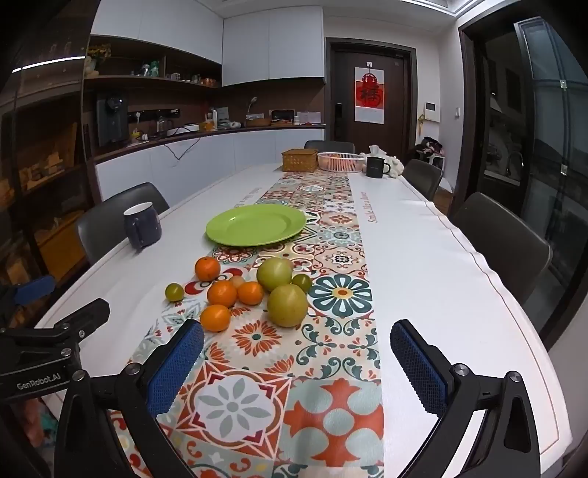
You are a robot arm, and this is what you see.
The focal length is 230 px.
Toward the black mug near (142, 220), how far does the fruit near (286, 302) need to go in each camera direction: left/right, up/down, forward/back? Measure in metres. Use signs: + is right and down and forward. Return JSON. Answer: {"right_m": -0.328, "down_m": -0.127, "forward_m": 0.163}
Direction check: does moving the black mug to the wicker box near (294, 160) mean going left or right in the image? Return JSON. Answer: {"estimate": "right"}
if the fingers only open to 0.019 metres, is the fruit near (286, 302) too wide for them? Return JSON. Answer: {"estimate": true}
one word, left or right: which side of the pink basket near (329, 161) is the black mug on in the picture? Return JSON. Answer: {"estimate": "left"}
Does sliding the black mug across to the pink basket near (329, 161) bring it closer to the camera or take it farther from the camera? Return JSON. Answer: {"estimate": "farther"}
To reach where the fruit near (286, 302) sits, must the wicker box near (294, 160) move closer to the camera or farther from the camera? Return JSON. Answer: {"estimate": "closer"}
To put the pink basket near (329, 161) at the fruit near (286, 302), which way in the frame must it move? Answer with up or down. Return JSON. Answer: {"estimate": "down"}
